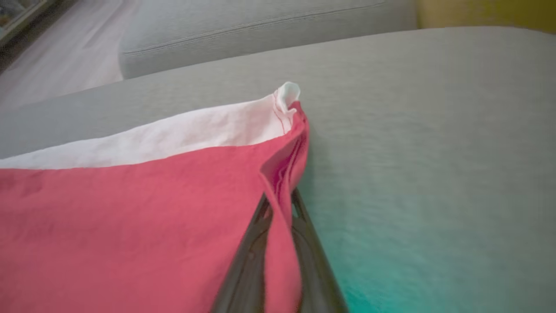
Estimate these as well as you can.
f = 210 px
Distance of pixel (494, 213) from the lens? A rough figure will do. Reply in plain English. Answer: Pixel (494, 213) lies at roughly 10 centimetres from the camera.
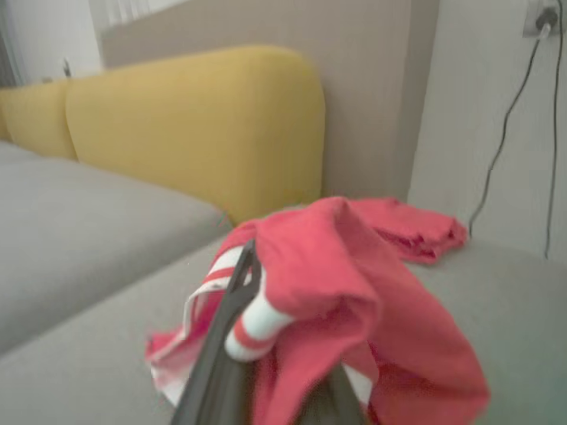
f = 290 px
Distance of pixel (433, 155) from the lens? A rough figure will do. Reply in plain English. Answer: Pixel (433, 155) lies at roughly 95 centimetres from the camera.
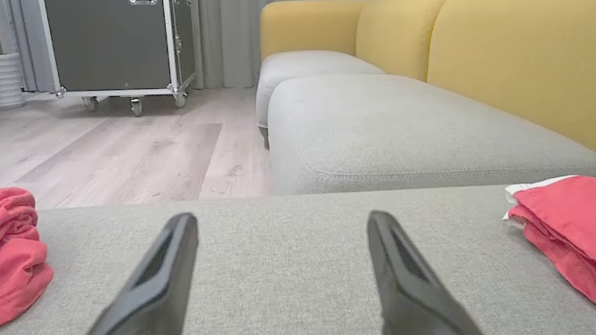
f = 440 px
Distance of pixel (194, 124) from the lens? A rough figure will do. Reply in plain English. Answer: Pixel (194, 124) lies at roughly 246 centimetres from the camera.
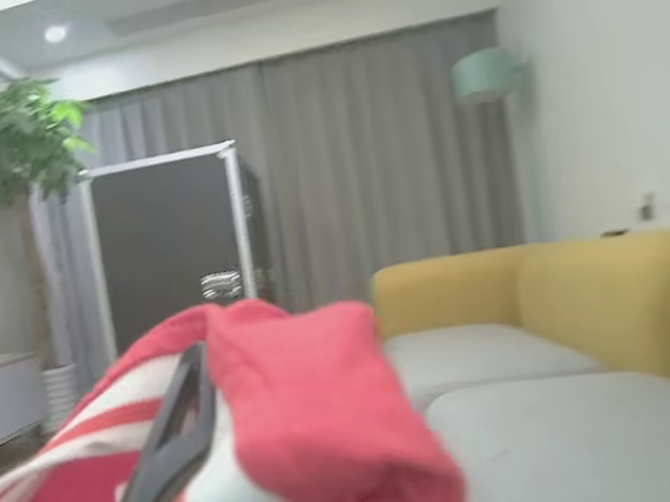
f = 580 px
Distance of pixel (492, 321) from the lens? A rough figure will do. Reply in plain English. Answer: Pixel (492, 321) lies at roughly 275 centimetres from the camera.
